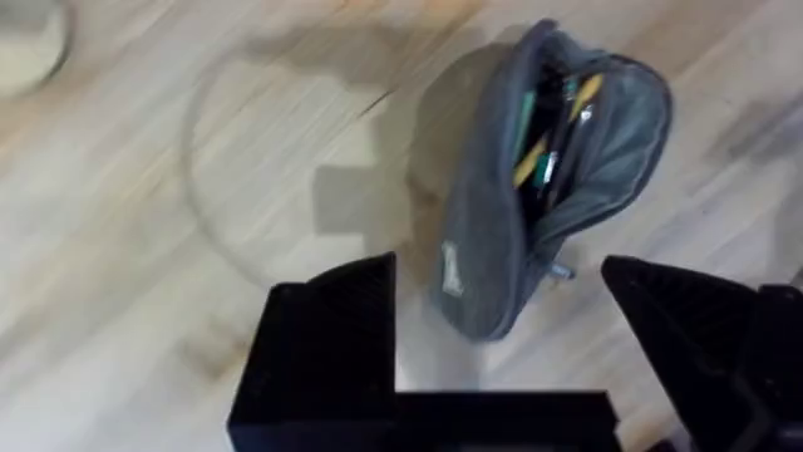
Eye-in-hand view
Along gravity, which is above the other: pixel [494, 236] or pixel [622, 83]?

pixel [494, 236]

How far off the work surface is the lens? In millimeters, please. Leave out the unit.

354

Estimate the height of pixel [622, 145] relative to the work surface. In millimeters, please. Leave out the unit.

64

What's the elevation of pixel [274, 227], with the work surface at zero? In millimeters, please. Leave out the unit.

0

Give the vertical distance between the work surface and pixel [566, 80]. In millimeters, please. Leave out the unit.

45

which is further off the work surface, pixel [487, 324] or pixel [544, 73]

pixel [487, 324]

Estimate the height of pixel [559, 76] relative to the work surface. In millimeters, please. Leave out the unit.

43

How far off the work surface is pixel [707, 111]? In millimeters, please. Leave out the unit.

0

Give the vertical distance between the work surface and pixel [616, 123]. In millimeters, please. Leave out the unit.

52

